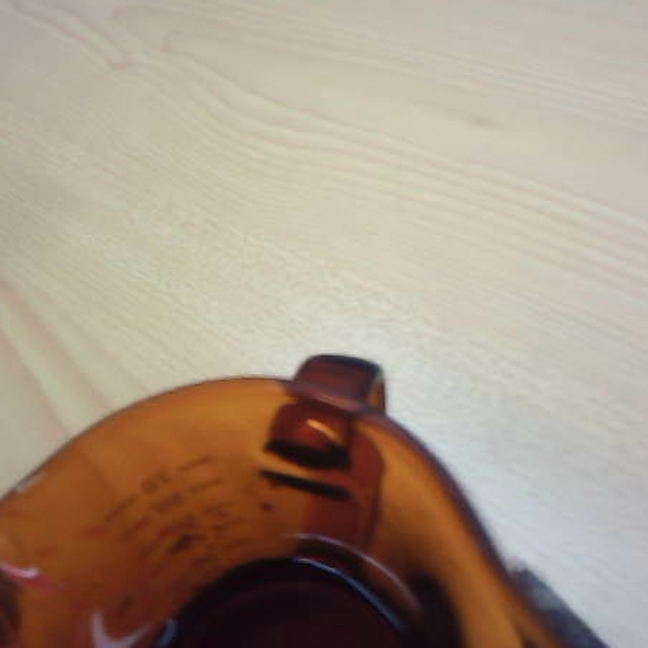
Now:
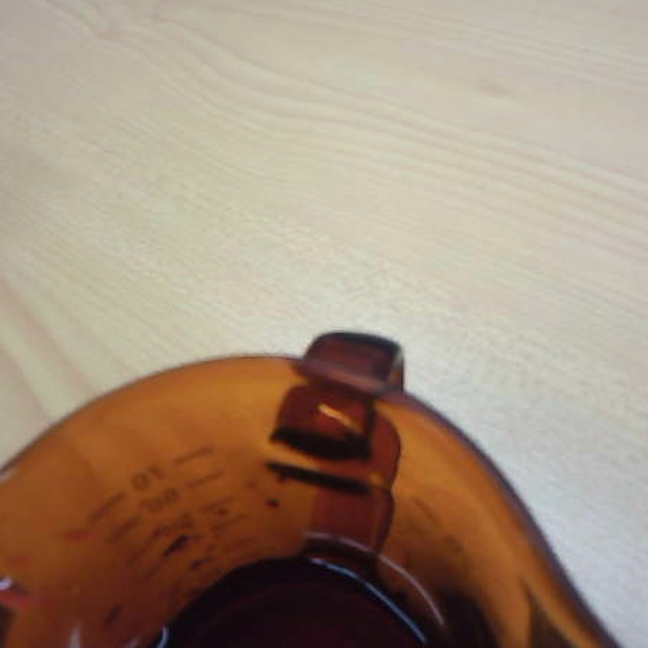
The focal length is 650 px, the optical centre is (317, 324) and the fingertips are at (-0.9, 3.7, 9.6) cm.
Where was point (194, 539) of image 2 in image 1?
[196, 539]
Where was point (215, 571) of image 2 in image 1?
[216, 568]
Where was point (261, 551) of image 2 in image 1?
[258, 550]
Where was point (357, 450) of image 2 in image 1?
[340, 461]
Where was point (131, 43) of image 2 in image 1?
[142, 75]
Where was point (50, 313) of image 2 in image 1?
[66, 330]
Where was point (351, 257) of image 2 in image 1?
[346, 280]
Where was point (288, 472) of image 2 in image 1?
[281, 479]
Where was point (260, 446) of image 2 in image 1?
[256, 456]
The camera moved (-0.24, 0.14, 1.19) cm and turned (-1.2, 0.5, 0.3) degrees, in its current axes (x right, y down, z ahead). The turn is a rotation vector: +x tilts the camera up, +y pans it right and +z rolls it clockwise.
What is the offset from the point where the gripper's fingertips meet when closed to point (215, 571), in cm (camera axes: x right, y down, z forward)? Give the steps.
Same point in image 1: (216, 568)
Lens distortion: small
With the camera's turn undone = (216, 568) rotated by (1.2, -0.5, -0.3) degrees = (212, 553)
Parallax in y = 553 − 571 = -18 px
Pixels from centre = 553 − 324 = 229 px
Depth = (focal length × move down − pixels from centre × move ahead) ÷ parallax = (650 × 0.14 − 229 × 1.19) ÷ (-18) = (91 − 272.51) ÷ (-18) = -181.51 ÷ (-18) = 10.1 cm
Right of the camera = (x − centre x) × depth ÷ focal length = (215 − 317) × 10.1 ÷ 650 = -1.6 cm
Down from the camera = (y − centre y) × depth ÷ focal length = (571 − 324) × 10.1 ÷ 650 = 3.8 cm
Offset = (right, down, depth) − fingertips = (-1.6, 3.8, 10.1) − (-0.9, 3.7, 9.6) = (-0.7, 0.1, 0.5) cm
Between the fingers? yes
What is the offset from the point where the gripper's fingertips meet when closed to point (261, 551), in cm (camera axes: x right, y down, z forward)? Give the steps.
Same point in image 1: (258, 550)
Lens distortion: small
With the camera's turn undone = (258, 550) rotated by (1.2, -0.5, -0.3) degrees = (254, 535)
Parallax in y = 535 − 551 = -16 px
Pixels from centre = 535 − 324 = 211 px
Depth = (focal length × move down − pixels from centre × move ahead) ÷ parallax = (650 × 0.14 − 211 × 1.19) ÷ (-16) = (91 − 251.09) ÷ (-16) = -160.09 ÷ (-16) = 10.0 cm
Right of the camera = (x − centre x) × depth ÷ focal length = (261 − 317) × 10.0 ÷ 650 = -0.9 cm
Down from the camera = (y − centre y) × depth ÷ focal length = (551 − 324) × 10.0 ÷ 650 = 3.5 cm
Offset = (right, down, depth) − fingertips = (-0.9, 3.5, 10.0) − (-0.9, 3.7, 9.6) = (0.0, -0.2, 0.4) cm
Between the fingers? yes
